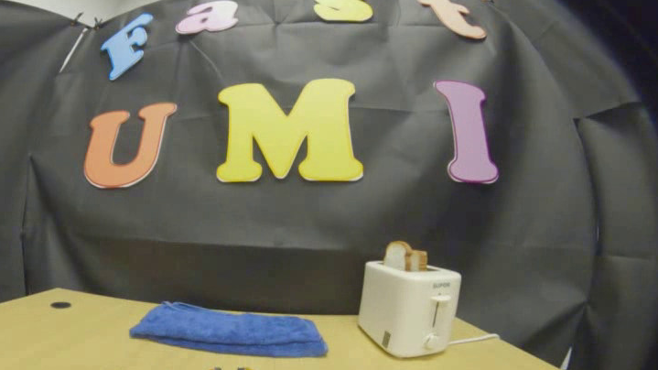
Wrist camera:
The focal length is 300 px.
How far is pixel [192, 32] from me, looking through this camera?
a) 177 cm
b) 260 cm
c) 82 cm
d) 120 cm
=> c)
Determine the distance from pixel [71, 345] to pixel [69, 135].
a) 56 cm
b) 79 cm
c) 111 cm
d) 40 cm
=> b)
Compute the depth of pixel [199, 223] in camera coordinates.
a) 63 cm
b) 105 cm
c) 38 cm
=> a)
